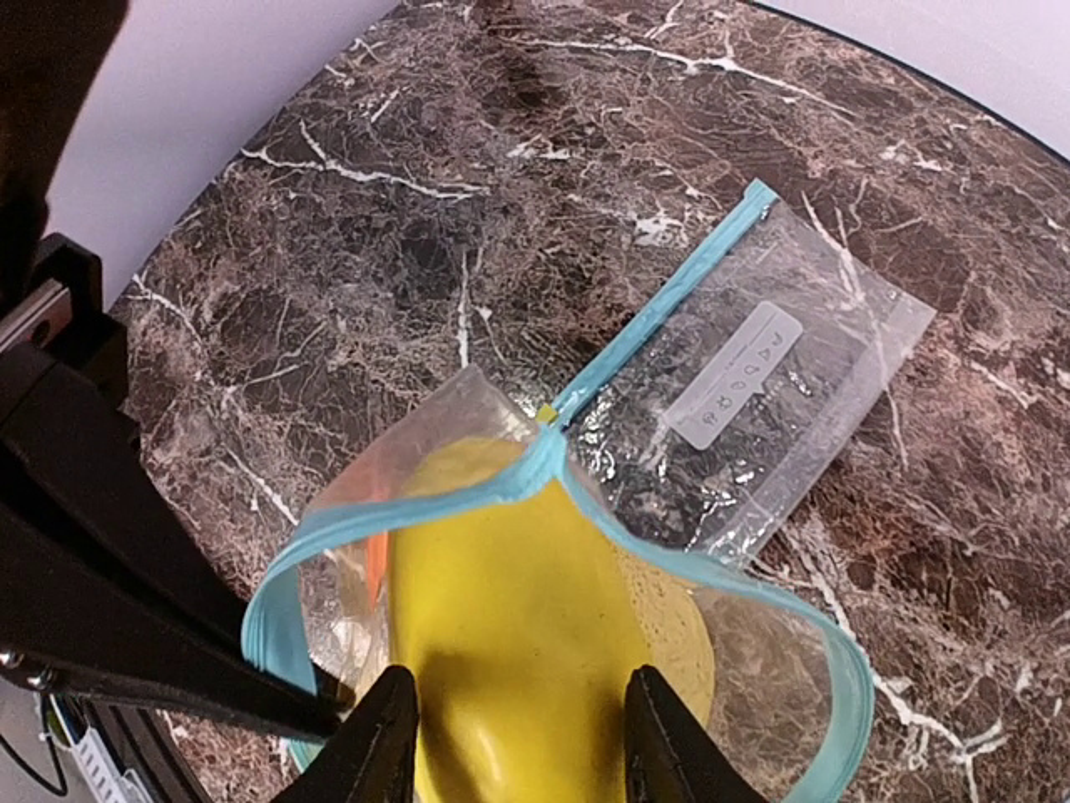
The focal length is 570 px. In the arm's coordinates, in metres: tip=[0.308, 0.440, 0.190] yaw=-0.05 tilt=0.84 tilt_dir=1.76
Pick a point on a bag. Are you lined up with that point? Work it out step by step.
Bag: at (522, 661)
Going straight down, the gripper lands at: (521, 693)
Offset right in the image ≈ 0.001 m
Offset up in the image ≈ 0.006 m
Image right, in the arm's axes = (cos(yaw), sin(yaw)) = (cos(-0.05), sin(-0.05)) = (0.999, -0.050)
Image up, in the arm's axes = (-sin(yaw), cos(yaw)) = (0.050, 0.999)
Move = offset right × image right + offset up × image up = 0.001 × (0.999, -0.050) + 0.006 × (0.050, 0.999) = (0.001, 0.006) m
Goal = tip + move = (0.308, 0.440) + (0.001, 0.006) = (0.309, 0.446) m
Length of the move = √(0.001² + 0.006²) = 0.006 m
Lined up (within 0.02 m)? 0.006 < 0.02, so yes
